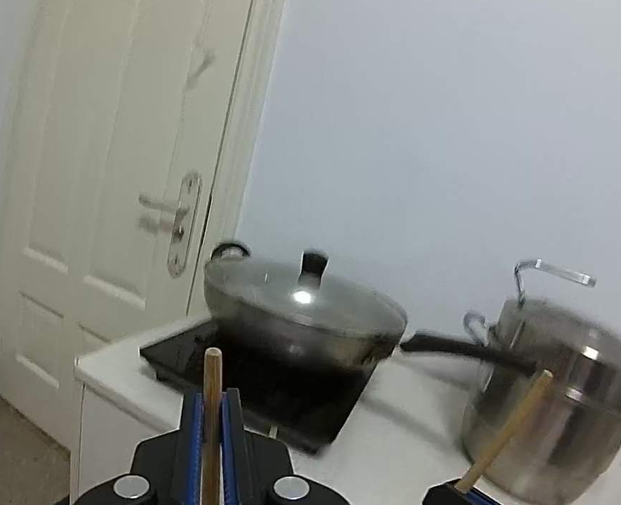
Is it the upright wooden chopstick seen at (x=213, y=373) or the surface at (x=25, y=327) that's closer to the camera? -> The upright wooden chopstick seen at (x=213, y=373).
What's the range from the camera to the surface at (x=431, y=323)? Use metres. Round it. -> 0.86 metres.
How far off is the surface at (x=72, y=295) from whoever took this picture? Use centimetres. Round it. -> 117 centimetres.
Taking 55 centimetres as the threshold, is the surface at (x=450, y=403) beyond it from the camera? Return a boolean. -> True
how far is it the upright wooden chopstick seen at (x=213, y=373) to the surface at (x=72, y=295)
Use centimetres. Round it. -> 125 centimetres.
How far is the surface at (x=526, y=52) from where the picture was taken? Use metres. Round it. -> 0.75 metres.
